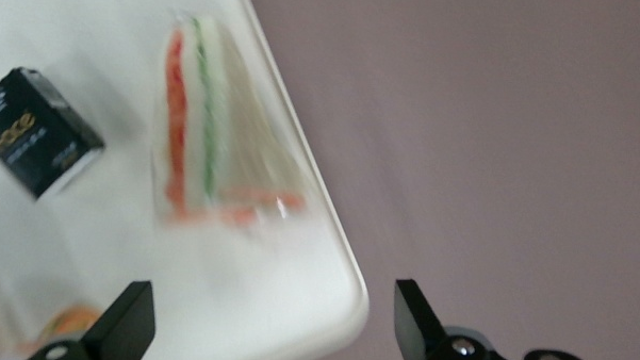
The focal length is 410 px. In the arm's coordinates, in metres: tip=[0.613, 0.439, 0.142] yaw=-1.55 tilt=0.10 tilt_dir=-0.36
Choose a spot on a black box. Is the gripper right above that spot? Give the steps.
Black box: pixel (30, 131)
Where the gripper would land: (285, 208)
Error right in the picture ≈ -0.164 m
Error up in the picture ≈ 0.060 m
Picture right, in the arm's axes = (cos(yaw), sin(yaw)) = (cos(-1.55), sin(-1.55)) = (0.021, -1.000)
Picture up, in the arm's axes = (-sin(yaw), cos(yaw)) = (1.000, 0.021)
Move = error right × picture right + error up × picture up = -0.164 × (0.021, -1.000) + 0.060 × (1.000, 0.021) = (0.057, 0.165) m
Goal = tip + move = (0.613, 0.439) + (0.057, 0.165) = (0.670, 0.604) m
Length of the move = √(0.057² + 0.165²) = 0.175 m
Lined up (within 0.02 m)? 0.175 ≥ 0.02, so no
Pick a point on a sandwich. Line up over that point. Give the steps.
Sandwich: pixel (214, 133)
Where the gripper would land: (285, 208)
Error right in the picture ≈ -0.039 m
Error up in the picture ≈ 0.057 m
Picture right, in the arm's axes = (cos(yaw), sin(yaw)) = (cos(-1.55), sin(-1.55)) = (0.021, -1.000)
Picture up, in the arm's axes = (-sin(yaw), cos(yaw)) = (1.000, 0.021)
Move = error right × picture right + error up × picture up = -0.039 × (0.021, -1.000) + 0.057 × (1.000, 0.021) = (0.056, 0.040) m
Goal = tip + move = (0.613, 0.439) + (0.056, 0.040) = (0.669, 0.479) m
Length of the move = √(0.056² + 0.040²) = 0.069 m
Lined up to begin with (within 0.02 m)? 0.069 ≥ 0.02, so no
